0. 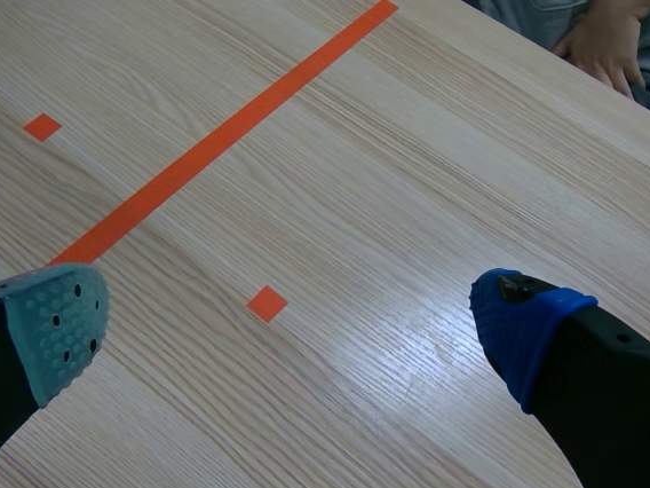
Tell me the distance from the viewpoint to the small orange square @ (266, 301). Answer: 0.30 m
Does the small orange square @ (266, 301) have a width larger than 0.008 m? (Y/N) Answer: Y
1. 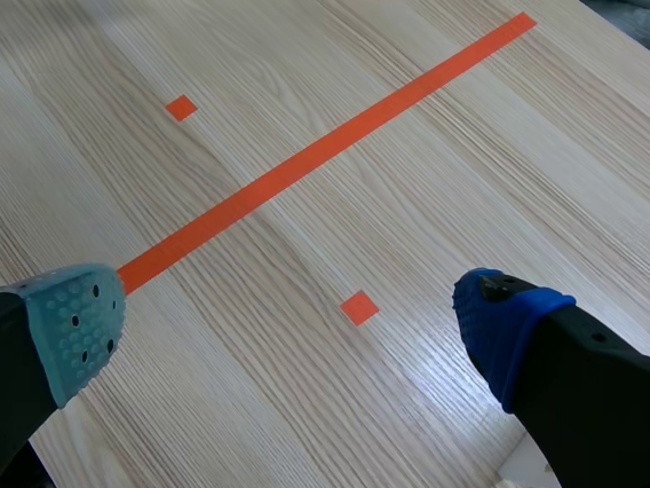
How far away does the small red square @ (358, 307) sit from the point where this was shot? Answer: 0.31 m
